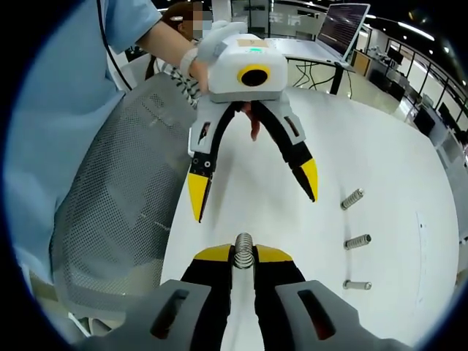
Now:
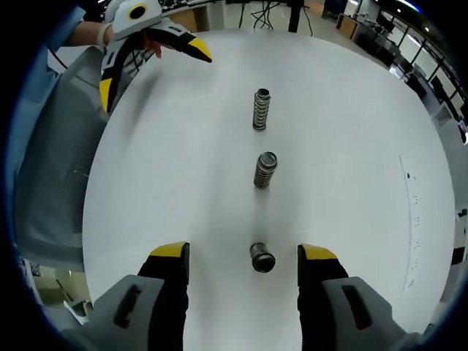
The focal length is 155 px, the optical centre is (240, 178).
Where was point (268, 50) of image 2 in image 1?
[331, 122]
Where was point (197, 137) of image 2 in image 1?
[303, 212]
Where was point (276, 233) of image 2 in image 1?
[352, 275]
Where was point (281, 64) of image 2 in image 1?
[344, 142]
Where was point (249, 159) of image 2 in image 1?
[339, 230]
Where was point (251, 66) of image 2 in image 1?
[326, 144]
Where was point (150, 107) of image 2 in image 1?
[248, 172]
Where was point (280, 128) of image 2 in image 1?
[353, 206]
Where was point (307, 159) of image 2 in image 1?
[367, 227]
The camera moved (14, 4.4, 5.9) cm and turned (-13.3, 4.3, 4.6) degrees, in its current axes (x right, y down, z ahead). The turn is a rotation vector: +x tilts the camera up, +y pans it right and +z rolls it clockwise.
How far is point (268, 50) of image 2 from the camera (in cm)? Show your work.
Same point in image 1: (331, 122)
Lens distortion: too large to triangulate
Depth: about 25.7 cm
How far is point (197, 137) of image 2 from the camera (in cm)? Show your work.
Same point in image 1: (303, 212)
Lens distortion: too large to triangulate
Depth: about 18.4 cm
